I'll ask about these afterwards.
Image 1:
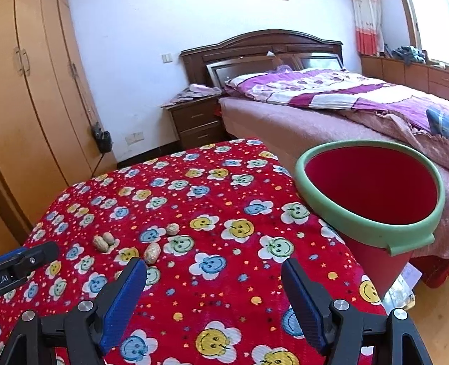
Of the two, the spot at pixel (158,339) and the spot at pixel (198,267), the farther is the spot at pixel (198,267).
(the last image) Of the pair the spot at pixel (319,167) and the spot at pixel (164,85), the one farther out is the spot at pixel (164,85).
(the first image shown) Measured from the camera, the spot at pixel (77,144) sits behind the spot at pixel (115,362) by 960 millimetres.
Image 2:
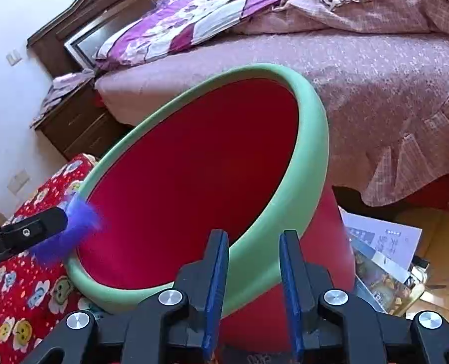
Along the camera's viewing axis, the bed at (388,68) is 401 millimetres out.
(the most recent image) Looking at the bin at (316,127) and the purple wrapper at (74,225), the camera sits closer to the bin.
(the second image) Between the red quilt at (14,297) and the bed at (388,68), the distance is 590 millimetres.
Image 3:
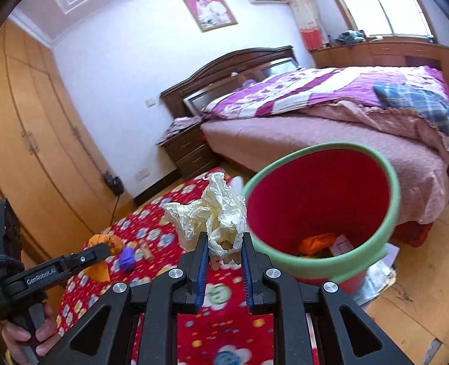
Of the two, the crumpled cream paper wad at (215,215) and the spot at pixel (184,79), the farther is the spot at pixel (184,79).
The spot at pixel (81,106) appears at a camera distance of 1489 millimetres.
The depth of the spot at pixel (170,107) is 1912 millimetres.
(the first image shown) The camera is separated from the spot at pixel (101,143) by 1508 millimetres.
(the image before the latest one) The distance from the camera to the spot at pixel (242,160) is 347 millimetres.
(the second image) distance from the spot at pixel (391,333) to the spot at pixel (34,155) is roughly 2227 millimetres
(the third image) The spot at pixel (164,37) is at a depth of 1614 millimetres.
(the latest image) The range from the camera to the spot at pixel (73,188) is 874 millimetres.
